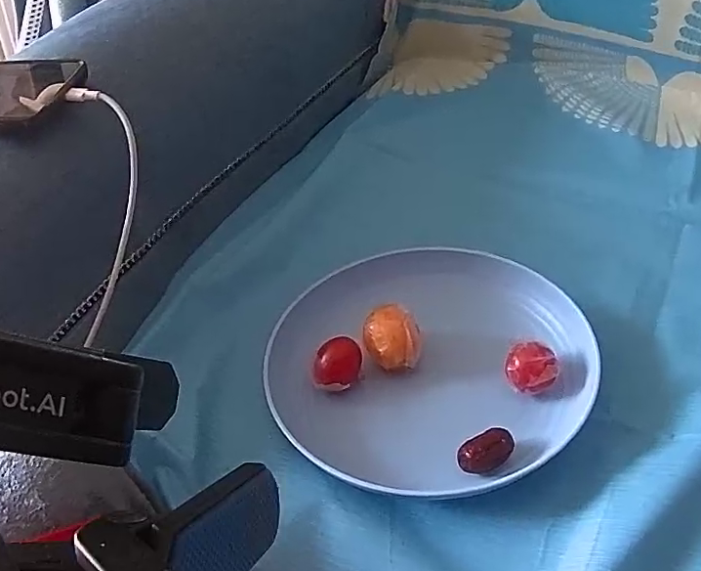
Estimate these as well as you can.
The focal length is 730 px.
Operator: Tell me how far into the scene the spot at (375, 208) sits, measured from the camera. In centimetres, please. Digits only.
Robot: 57.5
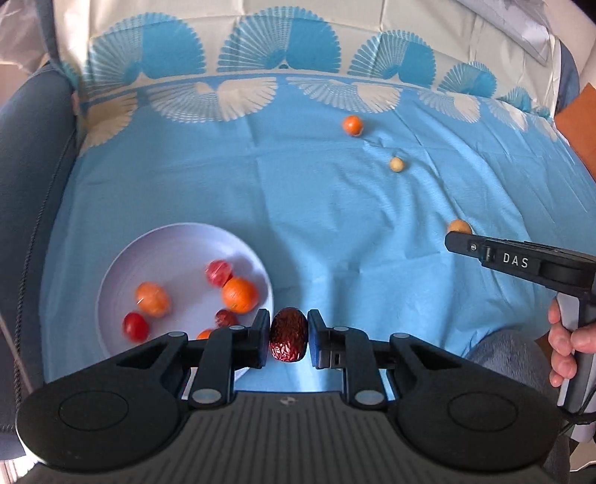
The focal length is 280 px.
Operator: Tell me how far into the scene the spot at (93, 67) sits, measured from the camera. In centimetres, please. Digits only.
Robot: 35.5
